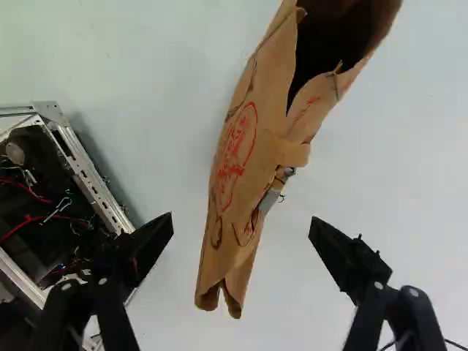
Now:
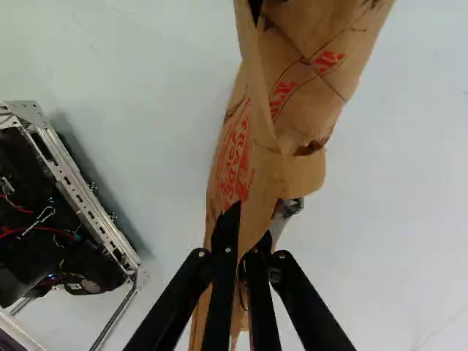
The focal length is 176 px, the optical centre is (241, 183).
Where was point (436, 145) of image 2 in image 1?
[411, 142]
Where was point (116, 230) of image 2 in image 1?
[127, 220]
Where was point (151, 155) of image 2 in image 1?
[159, 152]
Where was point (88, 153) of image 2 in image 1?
[101, 150]
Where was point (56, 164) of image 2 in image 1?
[74, 159]
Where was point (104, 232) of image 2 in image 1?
[116, 221]
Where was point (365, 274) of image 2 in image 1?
hidden
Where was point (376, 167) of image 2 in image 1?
[359, 162]
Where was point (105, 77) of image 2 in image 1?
[119, 81]
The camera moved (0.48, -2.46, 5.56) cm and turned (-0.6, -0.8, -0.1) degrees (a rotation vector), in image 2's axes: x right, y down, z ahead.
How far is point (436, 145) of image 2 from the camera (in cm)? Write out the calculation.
In image 1: (411, 142)
Lens distortion: too large to triangulate
Estimated depth ≈ 39.6 cm
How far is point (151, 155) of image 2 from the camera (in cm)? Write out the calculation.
In image 1: (159, 152)
Lens distortion: small
With the camera's turn undone = (159, 152) rotated by (0.6, 0.8, 0.1) degrees = (162, 150)
Parallax in x = 162 - 151 = 11 px
Pixels from centre = 162 - 241 = -79 px
Depth = (focal length × move right - pixels from centre × move ahead) / parallax = (176 × 0.48 - (-79) × 5.56) / 11 = (84.48 - (-439.24)) / 11 = 523.72 / 11 = 47.6 cm
